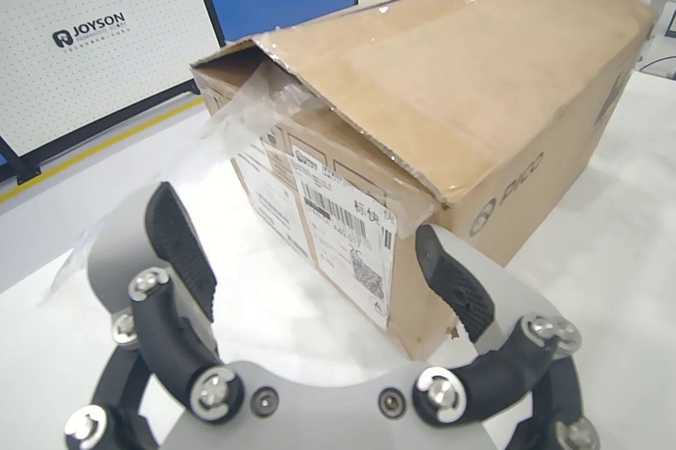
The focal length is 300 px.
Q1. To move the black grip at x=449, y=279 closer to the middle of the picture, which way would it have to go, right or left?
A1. left

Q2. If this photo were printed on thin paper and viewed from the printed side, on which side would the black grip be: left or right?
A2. right

